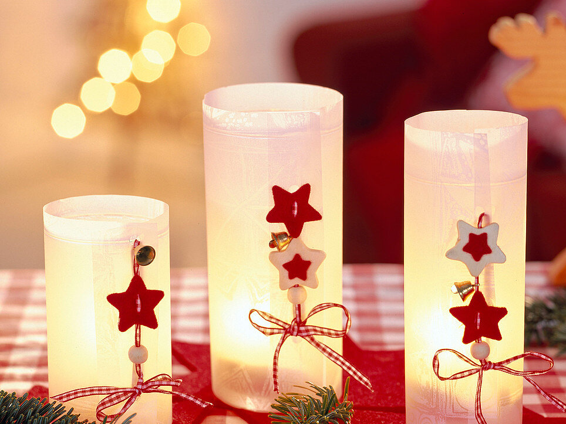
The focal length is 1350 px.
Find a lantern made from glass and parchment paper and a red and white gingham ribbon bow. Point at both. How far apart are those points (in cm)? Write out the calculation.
Lantern made from glass and parchment paper: pixel (432, 214), depth ~ 80.6 cm
Red and white gingham ribbon bow: pixel (128, 395), depth ~ 81.6 cm
Offset in the image plane ~ 21.4 cm
Depth offset = 81.6 - 80.6 = 1.0 cm
Distance = sqrt(offset in the image plane**2 + depth offset**2) = sqrt(21.4**2 + 1.0**2) = 21.4 cm
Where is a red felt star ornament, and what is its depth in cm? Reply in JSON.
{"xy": [479, 319], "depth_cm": 80.0}
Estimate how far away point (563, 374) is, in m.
0.965
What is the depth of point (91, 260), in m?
0.802
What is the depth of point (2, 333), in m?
1.036
